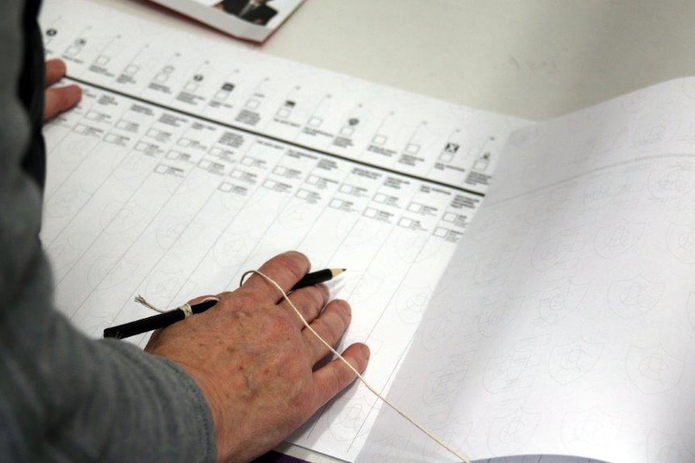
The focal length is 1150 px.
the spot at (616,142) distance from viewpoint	814 mm
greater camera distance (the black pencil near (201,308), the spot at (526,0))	The spot at (526,0)
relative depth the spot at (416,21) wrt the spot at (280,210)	150 mm
